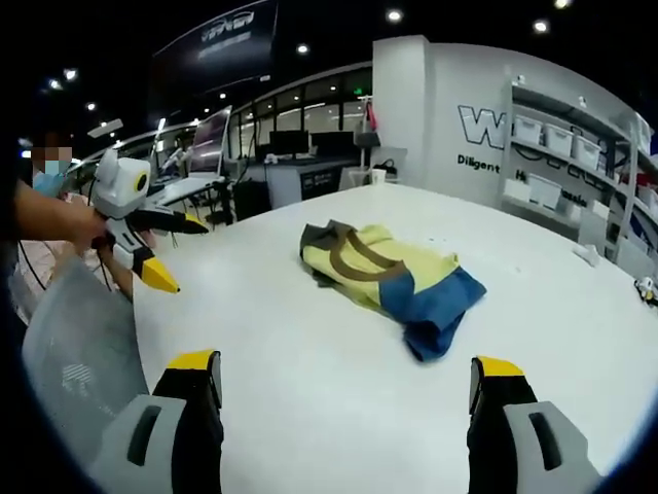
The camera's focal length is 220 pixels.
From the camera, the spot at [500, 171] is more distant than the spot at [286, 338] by 1.582 m.
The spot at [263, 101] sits 4.151 m from the camera.
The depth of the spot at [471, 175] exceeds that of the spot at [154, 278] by 1.913 m.
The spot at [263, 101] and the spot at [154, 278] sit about 5.836 m from each other.
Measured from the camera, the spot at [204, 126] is 0.614 m away.
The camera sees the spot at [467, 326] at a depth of 0.252 m.
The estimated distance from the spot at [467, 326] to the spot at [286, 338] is 0.239 m.
